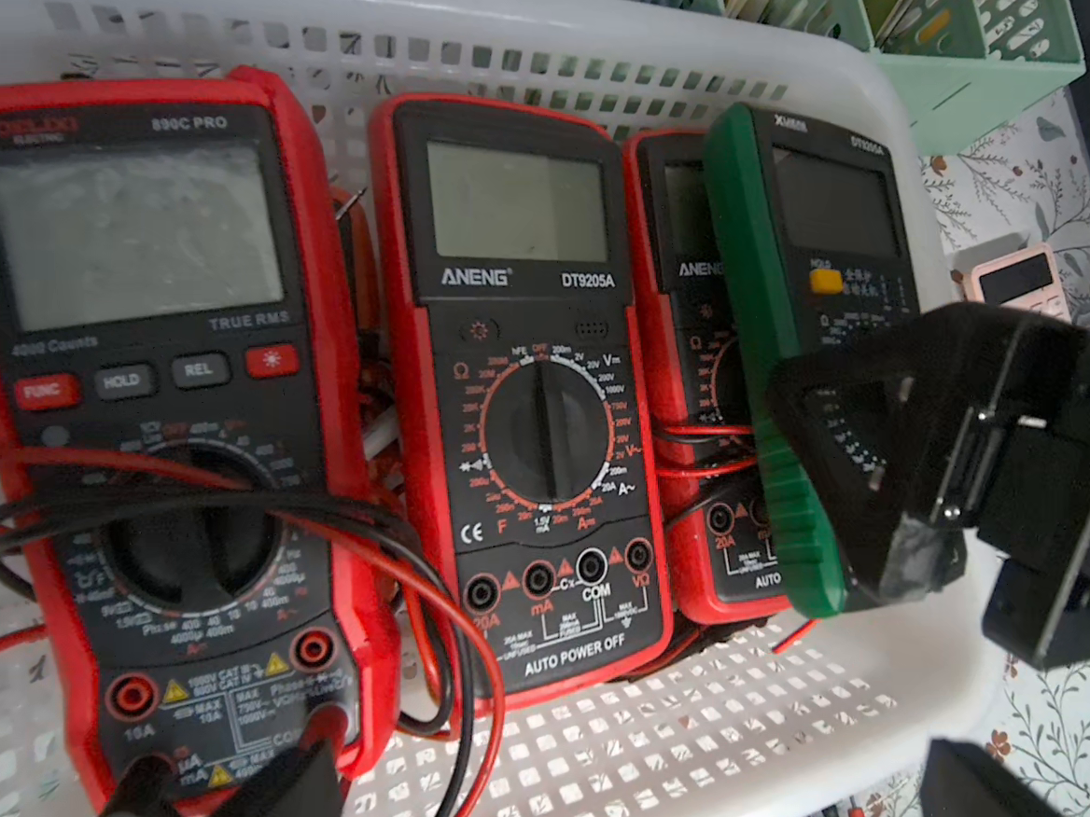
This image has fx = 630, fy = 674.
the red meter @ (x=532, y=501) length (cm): 18.3
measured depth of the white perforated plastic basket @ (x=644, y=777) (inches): 8.3
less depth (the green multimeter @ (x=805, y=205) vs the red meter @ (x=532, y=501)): red meter
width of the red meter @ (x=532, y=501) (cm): 8.3
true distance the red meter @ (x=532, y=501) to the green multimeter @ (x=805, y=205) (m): 0.143
